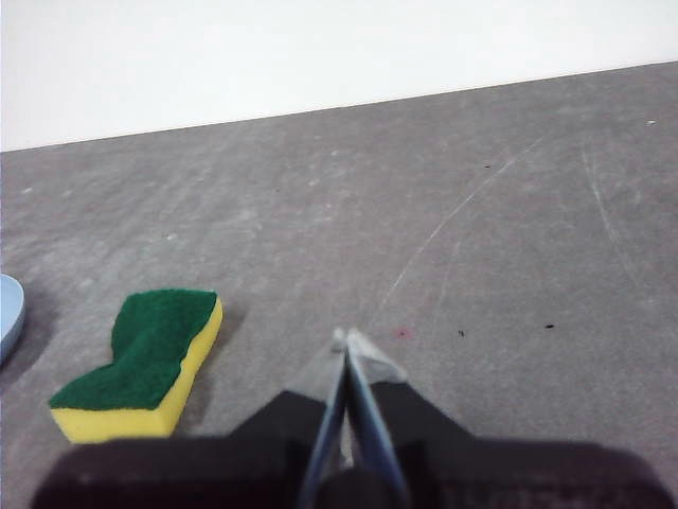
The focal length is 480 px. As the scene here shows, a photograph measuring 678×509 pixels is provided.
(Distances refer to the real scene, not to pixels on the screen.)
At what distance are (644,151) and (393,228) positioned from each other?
266 mm

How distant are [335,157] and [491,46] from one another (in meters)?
0.309

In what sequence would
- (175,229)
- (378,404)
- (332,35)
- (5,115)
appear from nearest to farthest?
(378,404)
(175,229)
(332,35)
(5,115)

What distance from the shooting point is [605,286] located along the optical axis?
31.6cm

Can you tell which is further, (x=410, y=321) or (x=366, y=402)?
(x=410, y=321)

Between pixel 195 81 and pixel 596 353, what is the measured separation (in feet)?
2.270

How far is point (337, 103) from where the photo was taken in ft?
2.477

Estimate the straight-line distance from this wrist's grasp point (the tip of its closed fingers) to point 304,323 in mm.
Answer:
202

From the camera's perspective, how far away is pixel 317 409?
3.50 inches

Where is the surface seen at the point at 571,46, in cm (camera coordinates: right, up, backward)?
(32.0, 29.6, -68.6)

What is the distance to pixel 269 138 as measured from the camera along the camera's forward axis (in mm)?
680

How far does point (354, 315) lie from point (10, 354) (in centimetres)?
25.5

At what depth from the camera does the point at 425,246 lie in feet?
1.275

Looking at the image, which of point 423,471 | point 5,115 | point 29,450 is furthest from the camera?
point 5,115

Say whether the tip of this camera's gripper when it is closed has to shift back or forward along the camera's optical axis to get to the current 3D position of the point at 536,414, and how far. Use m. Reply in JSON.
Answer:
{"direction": "forward", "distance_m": 0.112}

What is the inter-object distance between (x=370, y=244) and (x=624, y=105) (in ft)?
1.286

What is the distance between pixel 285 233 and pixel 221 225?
76 millimetres

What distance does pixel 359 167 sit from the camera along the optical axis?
1.786 ft

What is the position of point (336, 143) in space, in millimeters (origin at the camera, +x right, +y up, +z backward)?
(-14, 142, -621)

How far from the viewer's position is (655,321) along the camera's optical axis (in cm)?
28.4

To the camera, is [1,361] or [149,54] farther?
[149,54]

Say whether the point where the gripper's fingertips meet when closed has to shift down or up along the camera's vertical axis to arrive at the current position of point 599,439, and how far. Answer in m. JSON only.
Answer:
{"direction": "down", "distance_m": 0.063}

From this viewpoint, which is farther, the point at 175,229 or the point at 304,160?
the point at 304,160

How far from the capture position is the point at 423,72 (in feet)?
2.366

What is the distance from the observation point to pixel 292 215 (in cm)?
47.0

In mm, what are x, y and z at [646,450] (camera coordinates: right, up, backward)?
(138, -91, -221)

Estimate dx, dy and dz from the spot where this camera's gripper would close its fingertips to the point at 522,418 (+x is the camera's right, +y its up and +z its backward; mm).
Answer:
(89, -58, -111)
